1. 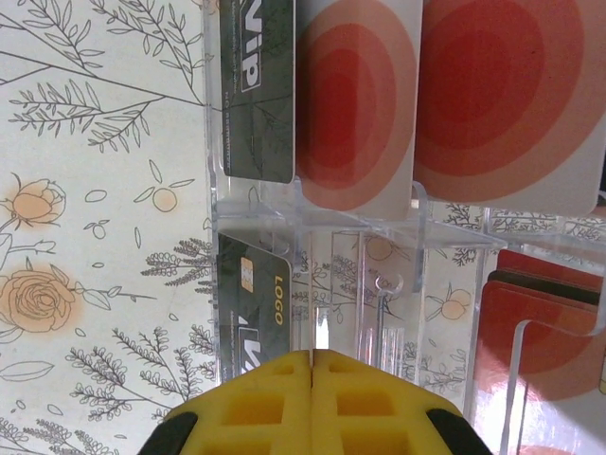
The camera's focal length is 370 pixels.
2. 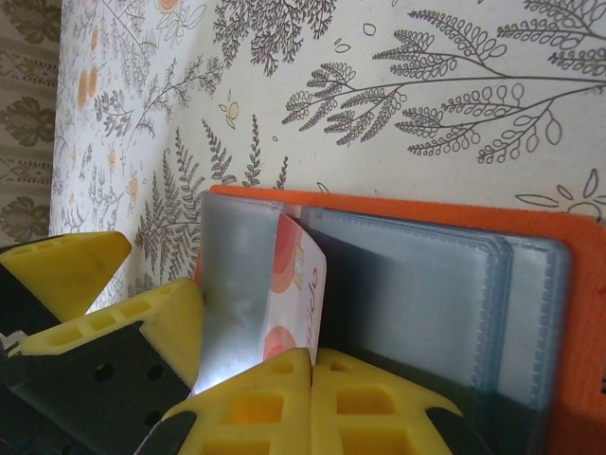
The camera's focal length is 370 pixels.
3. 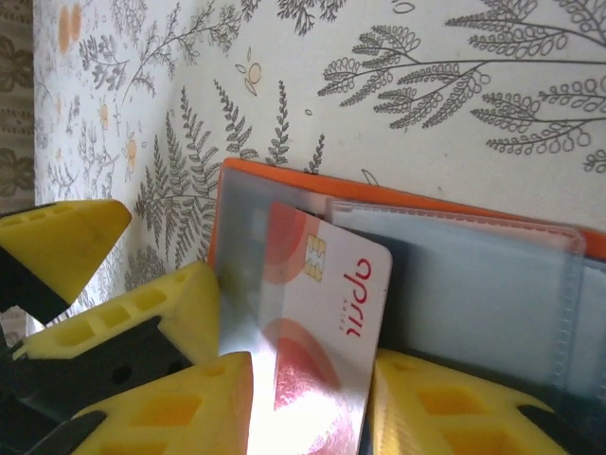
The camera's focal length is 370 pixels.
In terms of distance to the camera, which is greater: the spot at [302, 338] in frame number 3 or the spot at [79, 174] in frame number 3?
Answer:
spot at [79, 174] in frame number 3
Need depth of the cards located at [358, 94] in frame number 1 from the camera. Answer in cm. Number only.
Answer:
9
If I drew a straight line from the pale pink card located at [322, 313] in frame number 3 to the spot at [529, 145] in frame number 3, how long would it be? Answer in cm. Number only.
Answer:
6
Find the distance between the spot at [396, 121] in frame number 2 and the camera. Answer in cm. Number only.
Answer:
10
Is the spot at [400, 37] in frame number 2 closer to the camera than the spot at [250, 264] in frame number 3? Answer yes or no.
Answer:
yes
